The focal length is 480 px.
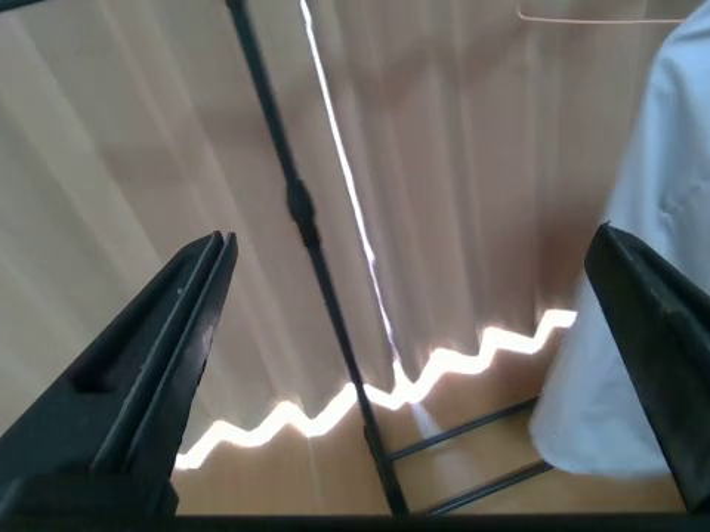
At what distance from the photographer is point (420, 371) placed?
130.6 cm

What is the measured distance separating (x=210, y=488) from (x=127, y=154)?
0.865 metres

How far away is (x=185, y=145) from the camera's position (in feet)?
2.748

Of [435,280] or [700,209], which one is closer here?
[700,209]

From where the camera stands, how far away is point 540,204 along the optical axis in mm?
1047

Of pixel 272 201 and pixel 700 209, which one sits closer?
pixel 700 209

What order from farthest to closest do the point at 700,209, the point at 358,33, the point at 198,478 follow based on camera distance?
the point at 198,478 > the point at 358,33 > the point at 700,209

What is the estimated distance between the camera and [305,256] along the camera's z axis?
40.82 inches

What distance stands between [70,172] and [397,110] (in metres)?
0.564

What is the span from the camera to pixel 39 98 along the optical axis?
2.417 ft

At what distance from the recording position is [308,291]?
3.587 ft

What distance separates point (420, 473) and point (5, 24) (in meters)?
1.119

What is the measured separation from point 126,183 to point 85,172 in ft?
0.211

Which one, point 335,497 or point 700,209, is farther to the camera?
point 335,497

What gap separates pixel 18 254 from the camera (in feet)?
2.872

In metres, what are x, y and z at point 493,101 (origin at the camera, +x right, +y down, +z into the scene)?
(0.257, -0.308, 0.889)

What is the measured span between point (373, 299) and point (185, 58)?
0.615m

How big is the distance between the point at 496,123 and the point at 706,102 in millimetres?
512

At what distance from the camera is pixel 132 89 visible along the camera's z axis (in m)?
0.766

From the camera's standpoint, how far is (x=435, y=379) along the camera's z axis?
1302 mm

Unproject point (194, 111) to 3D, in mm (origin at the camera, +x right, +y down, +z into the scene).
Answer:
(-263, -254, 803)

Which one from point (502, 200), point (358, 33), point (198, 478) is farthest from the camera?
point (198, 478)

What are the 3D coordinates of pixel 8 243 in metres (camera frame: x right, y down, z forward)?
(-0.602, -0.040, 0.858)
